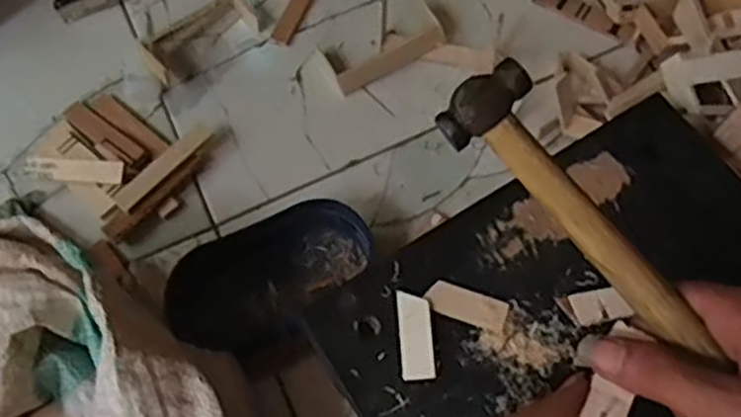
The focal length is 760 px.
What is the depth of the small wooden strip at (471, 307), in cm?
45.4
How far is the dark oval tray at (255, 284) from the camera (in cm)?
59.2
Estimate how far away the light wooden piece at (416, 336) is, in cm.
44.8
